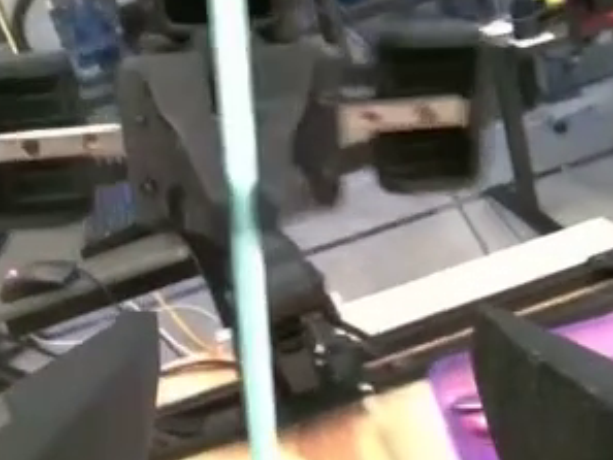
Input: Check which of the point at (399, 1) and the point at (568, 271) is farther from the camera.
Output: the point at (399, 1)
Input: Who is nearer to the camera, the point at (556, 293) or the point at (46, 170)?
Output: the point at (46, 170)
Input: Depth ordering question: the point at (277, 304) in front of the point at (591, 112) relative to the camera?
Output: yep
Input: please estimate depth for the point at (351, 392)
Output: about 64.3 cm
